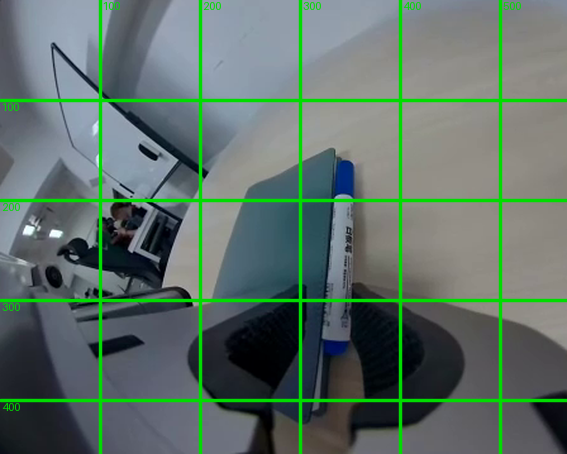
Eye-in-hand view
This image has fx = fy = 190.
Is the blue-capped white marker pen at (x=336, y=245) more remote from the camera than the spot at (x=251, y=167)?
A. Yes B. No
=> B. No
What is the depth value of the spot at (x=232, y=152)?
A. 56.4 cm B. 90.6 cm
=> A. 56.4 cm
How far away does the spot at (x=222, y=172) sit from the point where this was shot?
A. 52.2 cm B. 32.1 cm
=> A. 52.2 cm
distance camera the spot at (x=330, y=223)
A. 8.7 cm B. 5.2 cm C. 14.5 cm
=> C. 14.5 cm
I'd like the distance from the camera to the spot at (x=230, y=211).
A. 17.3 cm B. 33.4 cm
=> B. 33.4 cm
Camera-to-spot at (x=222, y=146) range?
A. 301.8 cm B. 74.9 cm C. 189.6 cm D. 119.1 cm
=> D. 119.1 cm
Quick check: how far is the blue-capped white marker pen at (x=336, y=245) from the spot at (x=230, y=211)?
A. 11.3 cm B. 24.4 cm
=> B. 24.4 cm
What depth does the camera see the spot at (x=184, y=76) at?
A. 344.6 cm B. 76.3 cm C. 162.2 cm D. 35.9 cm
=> B. 76.3 cm
